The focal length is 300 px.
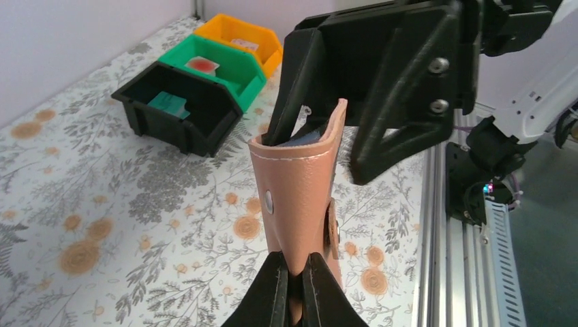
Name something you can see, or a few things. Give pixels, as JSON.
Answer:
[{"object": "black bin", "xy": [205, 130]}]

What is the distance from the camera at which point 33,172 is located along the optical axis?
0.442 meters

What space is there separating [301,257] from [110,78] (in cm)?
67.1

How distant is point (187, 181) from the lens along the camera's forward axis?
0.479 metres

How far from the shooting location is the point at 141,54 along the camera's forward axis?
2.191ft

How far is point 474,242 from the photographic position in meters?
0.499

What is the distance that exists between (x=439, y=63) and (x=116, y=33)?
27.89 inches

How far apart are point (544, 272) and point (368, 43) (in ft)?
1.843

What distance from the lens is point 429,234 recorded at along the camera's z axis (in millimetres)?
497

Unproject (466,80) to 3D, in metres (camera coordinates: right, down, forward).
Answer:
(0.092, -0.043, 0.152)

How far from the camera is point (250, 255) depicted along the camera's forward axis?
1.379ft

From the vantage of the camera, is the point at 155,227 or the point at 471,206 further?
the point at 471,206

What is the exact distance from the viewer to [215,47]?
0.613 metres

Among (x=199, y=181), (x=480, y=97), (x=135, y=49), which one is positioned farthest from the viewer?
(x=480, y=97)

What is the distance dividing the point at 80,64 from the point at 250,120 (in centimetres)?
35.1

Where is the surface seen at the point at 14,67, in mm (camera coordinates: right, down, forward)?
(-441, -153, 468)

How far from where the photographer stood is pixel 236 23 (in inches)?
27.25

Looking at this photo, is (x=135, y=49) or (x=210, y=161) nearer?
(x=210, y=161)
